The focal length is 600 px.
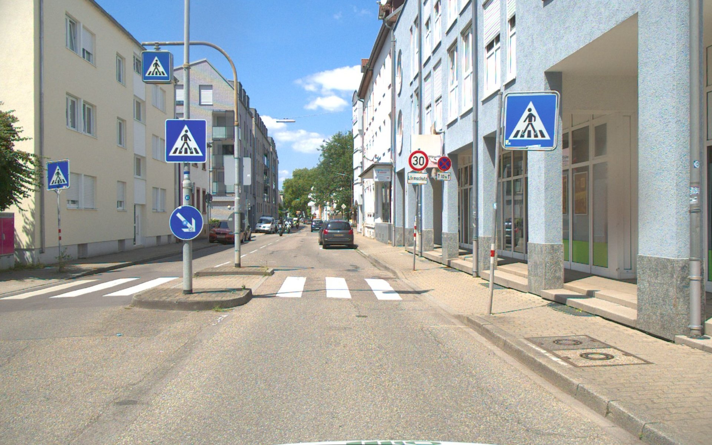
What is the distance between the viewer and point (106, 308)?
1029cm

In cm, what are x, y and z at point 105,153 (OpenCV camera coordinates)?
(-1082, -263, 2528)

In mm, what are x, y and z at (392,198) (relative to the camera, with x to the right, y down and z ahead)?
(1613, -1001, 31591)

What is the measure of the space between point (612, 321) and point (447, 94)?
11.8m

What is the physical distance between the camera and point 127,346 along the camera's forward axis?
7137mm

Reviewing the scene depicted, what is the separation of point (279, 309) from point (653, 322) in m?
5.85

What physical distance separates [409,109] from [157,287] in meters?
15.7

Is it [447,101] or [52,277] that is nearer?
[52,277]

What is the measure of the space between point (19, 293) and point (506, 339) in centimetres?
1105

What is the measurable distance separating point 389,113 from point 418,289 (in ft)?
66.6

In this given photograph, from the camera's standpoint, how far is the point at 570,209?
13.5 meters

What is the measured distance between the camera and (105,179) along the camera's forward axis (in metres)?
25.2

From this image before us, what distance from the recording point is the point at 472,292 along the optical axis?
12537mm

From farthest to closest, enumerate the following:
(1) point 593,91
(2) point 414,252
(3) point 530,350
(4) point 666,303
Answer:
1. (2) point 414,252
2. (1) point 593,91
3. (4) point 666,303
4. (3) point 530,350

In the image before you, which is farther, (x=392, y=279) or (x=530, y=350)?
(x=392, y=279)

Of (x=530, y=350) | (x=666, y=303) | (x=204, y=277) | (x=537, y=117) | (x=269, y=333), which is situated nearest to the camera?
(x=530, y=350)

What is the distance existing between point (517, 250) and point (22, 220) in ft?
50.7

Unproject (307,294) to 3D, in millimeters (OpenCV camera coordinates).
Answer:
(-1124, 1492, 12421)

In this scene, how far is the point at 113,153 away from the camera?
86.1ft

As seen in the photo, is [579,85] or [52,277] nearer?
[579,85]

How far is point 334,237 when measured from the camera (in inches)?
1242

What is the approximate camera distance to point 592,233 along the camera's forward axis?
40.6 feet

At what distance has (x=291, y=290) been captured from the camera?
13018mm
